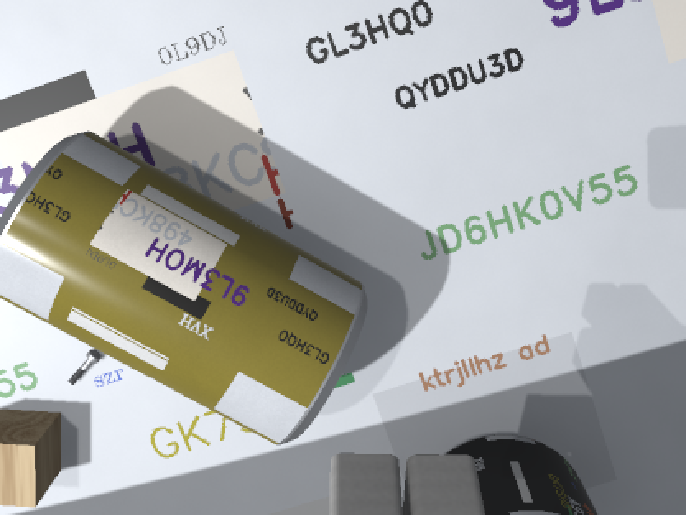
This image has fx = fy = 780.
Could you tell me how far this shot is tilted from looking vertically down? 17°
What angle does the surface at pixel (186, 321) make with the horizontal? 6°
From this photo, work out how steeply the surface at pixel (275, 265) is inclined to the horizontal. 63°
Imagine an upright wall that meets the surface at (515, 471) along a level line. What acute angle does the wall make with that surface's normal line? 90°
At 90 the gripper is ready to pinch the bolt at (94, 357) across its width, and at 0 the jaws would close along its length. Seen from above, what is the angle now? 50°
